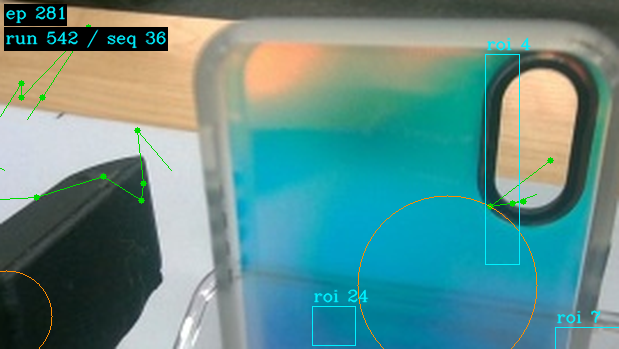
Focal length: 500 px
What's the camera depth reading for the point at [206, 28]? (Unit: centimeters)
The camera is separated from the point at [206, 28] by 32.3cm.

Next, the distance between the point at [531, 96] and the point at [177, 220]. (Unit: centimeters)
Going straight from the point at [531, 96] to the point at [177, 220] covers 18.0cm.

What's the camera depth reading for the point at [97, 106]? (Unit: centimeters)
Measured from the camera, the point at [97, 106] is 30.1cm away.

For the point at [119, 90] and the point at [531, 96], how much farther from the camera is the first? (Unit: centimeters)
Seen from the camera, the point at [119, 90] lies further off than the point at [531, 96] by about 6.3cm.

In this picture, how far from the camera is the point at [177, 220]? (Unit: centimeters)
The estimated depth of the point at [177, 220] from the camera is 21.8cm.

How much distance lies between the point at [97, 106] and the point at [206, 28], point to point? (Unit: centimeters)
As the crow flies, the point at [97, 106] to the point at [206, 28] is 8.2cm.

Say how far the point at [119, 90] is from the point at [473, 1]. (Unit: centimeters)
Straight-line distance, the point at [119, 90] to the point at [473, 1]: 121.5cm.

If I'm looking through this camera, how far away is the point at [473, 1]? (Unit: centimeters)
The point at [473, 1] has a depth from the camera of 130.3cm.

